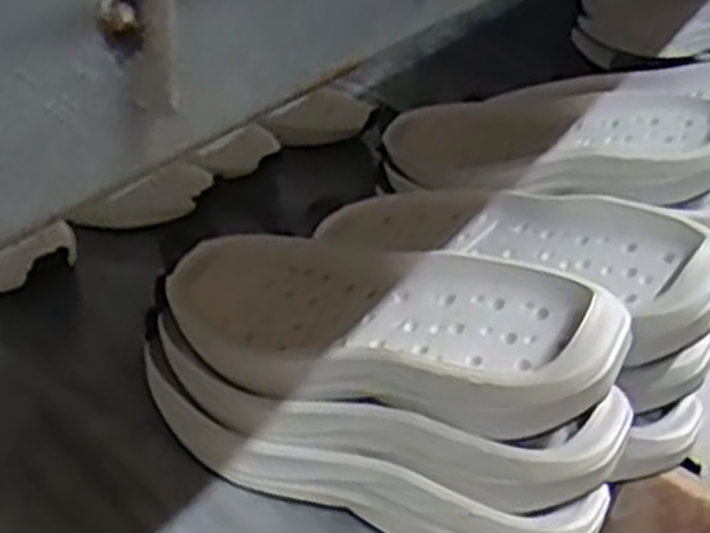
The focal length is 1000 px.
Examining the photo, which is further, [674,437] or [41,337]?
[41,337]

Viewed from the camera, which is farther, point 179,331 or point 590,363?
point 179,331

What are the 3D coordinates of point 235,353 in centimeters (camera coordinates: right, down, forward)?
(-7.0, 5.1, 58.0)

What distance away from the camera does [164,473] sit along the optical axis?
0.583 m

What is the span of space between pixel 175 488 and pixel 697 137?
453 mm

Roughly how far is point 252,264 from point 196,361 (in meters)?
0.083

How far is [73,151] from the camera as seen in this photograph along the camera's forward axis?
0.096 m

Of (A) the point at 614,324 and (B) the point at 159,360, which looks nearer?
(A) the point at 614,324

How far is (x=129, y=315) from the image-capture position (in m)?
0.710

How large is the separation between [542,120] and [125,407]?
0.423 m

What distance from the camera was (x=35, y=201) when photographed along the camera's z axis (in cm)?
9.3

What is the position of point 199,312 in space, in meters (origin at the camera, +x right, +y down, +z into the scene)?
(-0.095, 0.028, 0.606)

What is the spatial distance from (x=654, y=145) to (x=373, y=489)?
0.369 meters

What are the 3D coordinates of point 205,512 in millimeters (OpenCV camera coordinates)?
(-84, 138, 557)

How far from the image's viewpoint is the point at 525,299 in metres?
0.528

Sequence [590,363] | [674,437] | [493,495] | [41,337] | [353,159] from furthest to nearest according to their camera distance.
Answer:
[353,159] → [41,337] → [674,437] → [493,495] → [590,363]

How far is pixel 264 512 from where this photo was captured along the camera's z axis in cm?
56.3

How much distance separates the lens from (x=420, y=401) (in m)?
0.515

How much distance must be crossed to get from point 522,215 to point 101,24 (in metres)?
0.571

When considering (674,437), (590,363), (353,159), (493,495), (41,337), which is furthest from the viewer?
(353,159)

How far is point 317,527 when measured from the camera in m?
0.560

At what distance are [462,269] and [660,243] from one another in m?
0.112

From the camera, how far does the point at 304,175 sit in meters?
0.960
